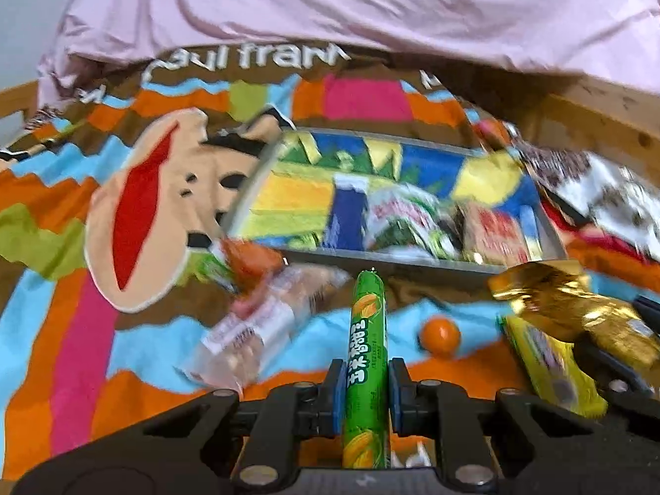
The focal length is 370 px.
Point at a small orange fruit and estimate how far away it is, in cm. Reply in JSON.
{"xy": [439, 334], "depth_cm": 27.7}
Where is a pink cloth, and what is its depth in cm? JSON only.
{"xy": [528, 3], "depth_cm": 52.6}
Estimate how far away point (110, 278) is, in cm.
27.7
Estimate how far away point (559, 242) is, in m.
0.369
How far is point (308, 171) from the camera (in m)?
0.479
